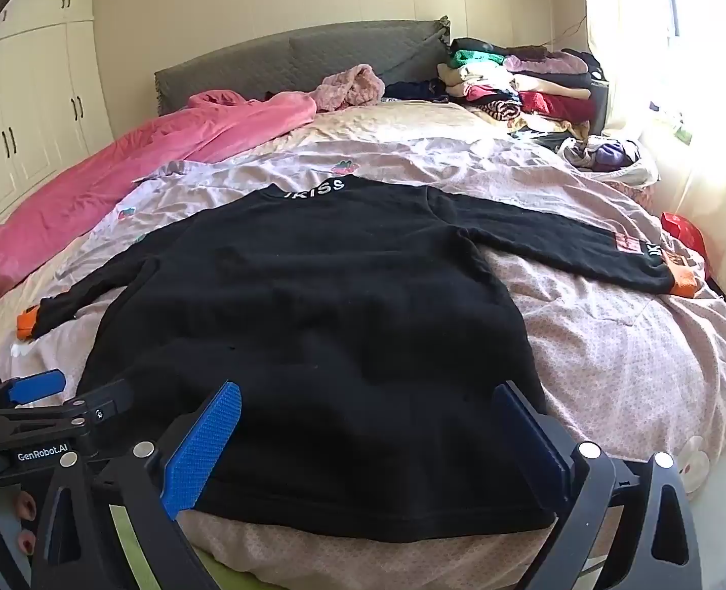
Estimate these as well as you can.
distance camera the surface at (155, 372)
about 21.2 centimetres
distance camera the surface at (338, 232)
about 36.4 centimetres
Between the surface at (340, 293) and the surface at (285, 72), which is further from where the shot was taken?
the surface at (285, 72)
